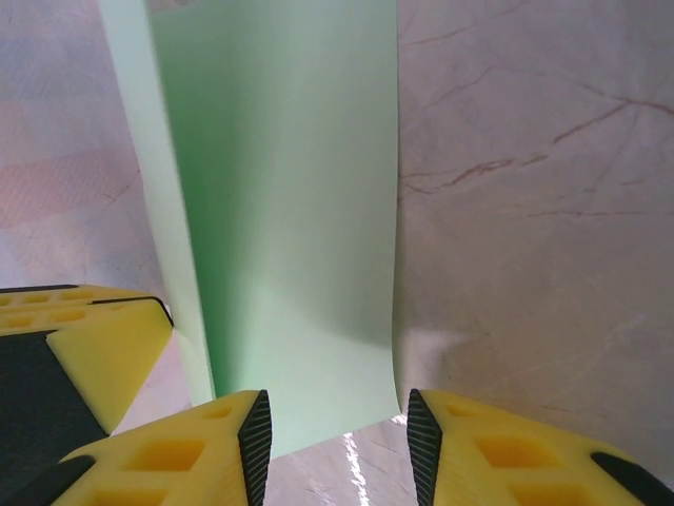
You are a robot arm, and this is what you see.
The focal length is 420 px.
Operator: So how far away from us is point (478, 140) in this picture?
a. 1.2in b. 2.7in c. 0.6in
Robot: b
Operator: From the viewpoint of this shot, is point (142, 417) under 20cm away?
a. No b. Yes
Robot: a
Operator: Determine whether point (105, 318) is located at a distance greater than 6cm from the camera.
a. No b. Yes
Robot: b
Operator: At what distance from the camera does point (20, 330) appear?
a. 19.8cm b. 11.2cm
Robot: b
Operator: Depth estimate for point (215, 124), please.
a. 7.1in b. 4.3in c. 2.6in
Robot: b
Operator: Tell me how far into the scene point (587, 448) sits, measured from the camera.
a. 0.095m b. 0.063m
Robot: b
